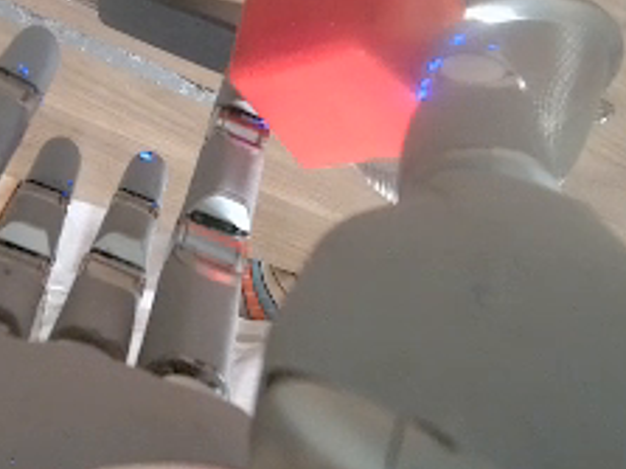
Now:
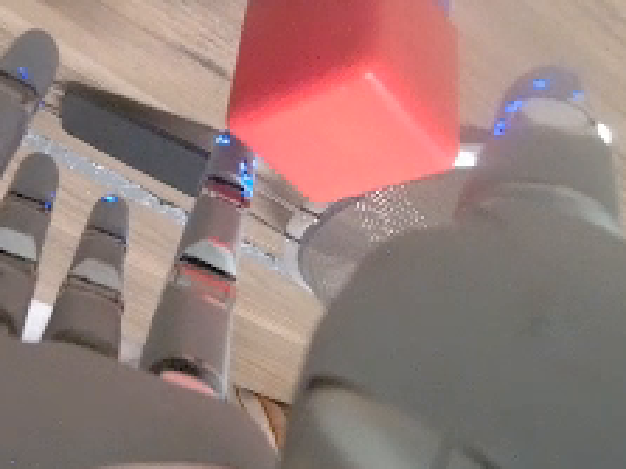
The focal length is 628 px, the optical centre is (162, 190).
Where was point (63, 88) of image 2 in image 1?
out of view
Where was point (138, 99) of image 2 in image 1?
out of view
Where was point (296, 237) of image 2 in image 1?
hidden
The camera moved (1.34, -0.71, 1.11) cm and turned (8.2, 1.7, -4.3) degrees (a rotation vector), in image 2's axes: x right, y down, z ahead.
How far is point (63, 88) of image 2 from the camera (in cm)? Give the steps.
In image 1: out of view, so can't triangulate
Estimated depth: about 29.8 cm
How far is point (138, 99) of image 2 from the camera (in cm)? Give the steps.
In image 1: out of view, so can't triangulate
Estimated depth: about 29.4 cm
